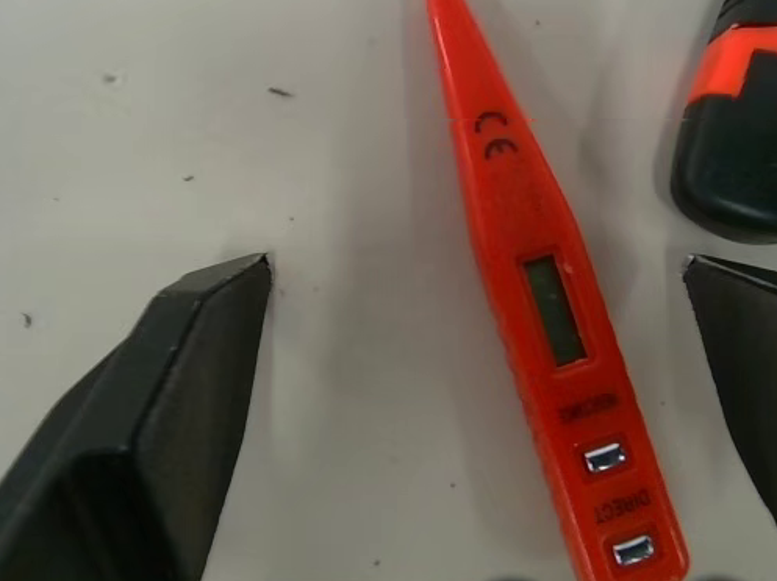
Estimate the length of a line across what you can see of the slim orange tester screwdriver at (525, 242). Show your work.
Actual size ≈ 1.6 cm
Opposite edges: (478, 258), (575, 226)
Size in pixels = √((575 - 478)² + (258 - 226)²) = 102 px
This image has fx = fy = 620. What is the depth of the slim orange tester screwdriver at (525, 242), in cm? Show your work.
Depth = focal length · actual size / size in pixels = 620 · 1.6 / 102 = 9.7 cm
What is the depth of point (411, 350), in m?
0.101
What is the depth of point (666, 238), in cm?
10.5
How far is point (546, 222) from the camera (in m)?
0.098
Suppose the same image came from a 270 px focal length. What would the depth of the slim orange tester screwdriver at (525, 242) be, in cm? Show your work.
Depth = focal length · actual size / size in pixels = 270 · 1.6 / 102 = 4.2 cm
